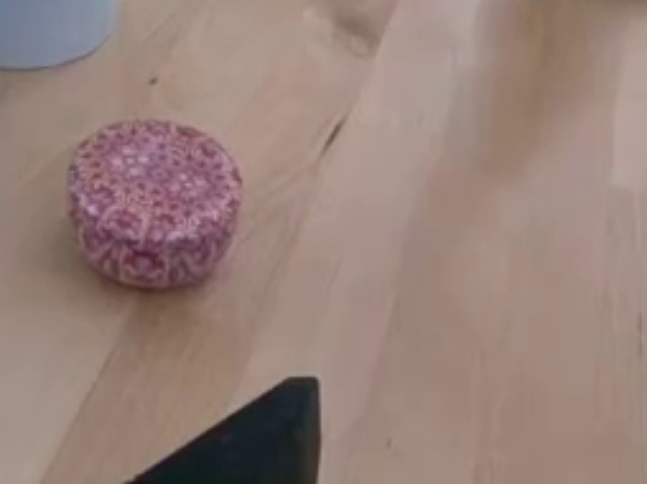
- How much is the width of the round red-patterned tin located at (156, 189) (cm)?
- 5.8 cm
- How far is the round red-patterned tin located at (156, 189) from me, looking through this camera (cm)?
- 30.0 cm
